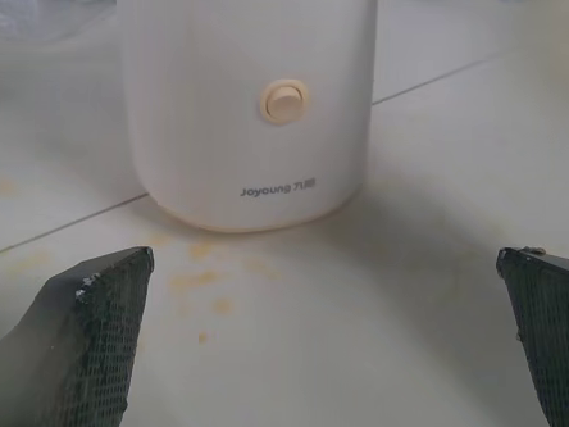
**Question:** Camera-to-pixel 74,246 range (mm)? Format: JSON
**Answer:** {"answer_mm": 249}

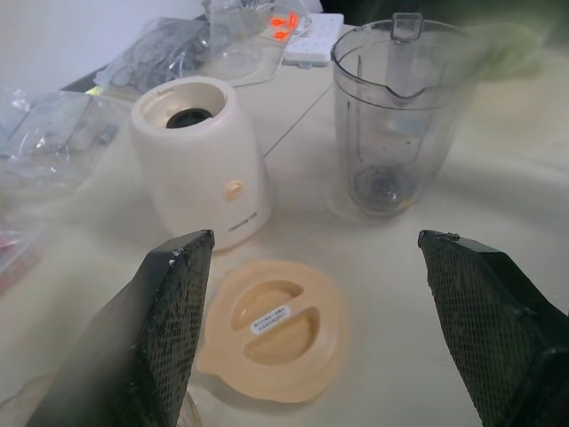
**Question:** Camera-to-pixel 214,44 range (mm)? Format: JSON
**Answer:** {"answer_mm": 620}

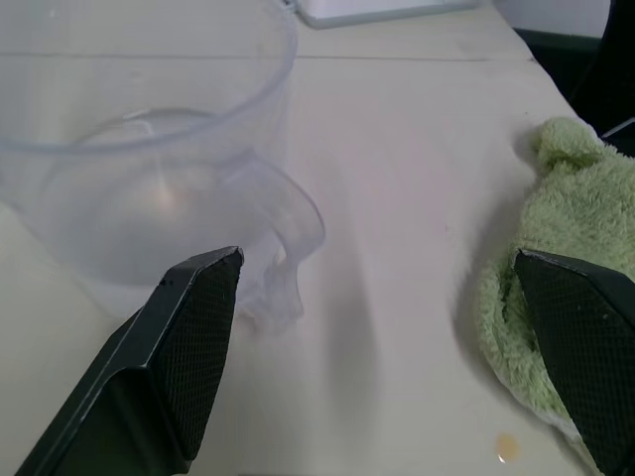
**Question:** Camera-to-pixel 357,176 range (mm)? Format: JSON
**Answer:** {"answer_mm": 218}

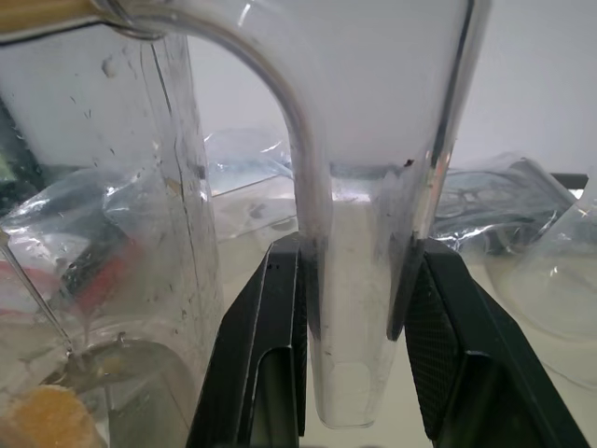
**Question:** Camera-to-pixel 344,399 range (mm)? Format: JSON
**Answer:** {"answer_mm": 105}

